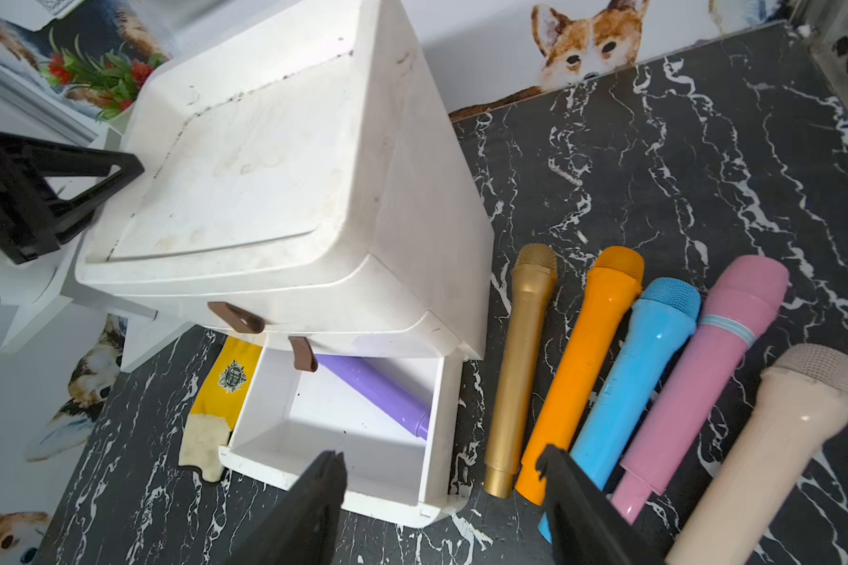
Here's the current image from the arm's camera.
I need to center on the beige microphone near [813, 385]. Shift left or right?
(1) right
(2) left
1
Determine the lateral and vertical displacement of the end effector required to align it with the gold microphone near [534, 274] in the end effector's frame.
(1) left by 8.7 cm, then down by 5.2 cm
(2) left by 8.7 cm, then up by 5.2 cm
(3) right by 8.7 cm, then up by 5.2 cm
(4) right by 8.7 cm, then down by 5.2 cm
4
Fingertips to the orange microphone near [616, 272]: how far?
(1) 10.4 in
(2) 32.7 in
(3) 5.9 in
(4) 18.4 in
1
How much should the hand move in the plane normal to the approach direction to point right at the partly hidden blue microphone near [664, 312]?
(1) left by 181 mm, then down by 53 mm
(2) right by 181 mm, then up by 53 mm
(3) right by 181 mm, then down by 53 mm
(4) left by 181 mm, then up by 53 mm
3
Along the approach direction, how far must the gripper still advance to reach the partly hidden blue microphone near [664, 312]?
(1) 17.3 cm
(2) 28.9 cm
1
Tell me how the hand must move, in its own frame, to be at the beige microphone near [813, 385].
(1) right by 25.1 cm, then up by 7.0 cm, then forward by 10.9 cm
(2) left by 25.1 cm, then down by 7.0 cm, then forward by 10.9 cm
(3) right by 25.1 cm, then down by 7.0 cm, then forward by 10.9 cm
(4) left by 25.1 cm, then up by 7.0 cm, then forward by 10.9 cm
3
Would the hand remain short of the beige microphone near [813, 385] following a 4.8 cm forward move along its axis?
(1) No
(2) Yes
2
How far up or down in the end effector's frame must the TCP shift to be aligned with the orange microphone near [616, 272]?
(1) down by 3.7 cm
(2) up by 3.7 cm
1
